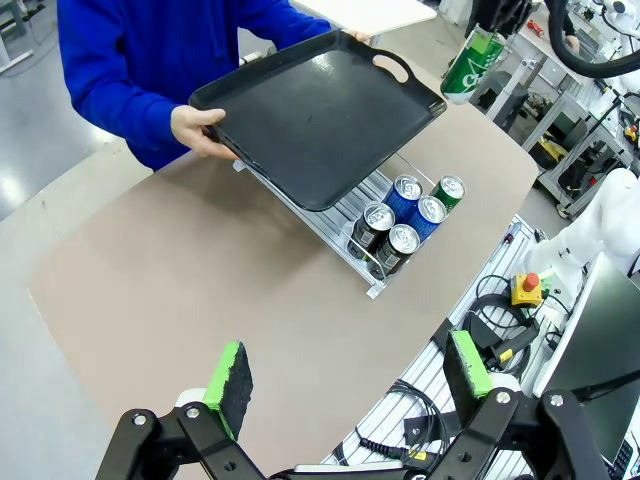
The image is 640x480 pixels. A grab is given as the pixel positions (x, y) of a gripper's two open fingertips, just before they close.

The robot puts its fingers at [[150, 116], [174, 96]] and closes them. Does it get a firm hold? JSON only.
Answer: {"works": false, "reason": "slips"}

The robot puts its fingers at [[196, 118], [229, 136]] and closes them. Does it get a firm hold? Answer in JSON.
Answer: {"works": false, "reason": "too_narrow"}

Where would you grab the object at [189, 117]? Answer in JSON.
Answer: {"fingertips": [[189, 140], [231, 114]]}

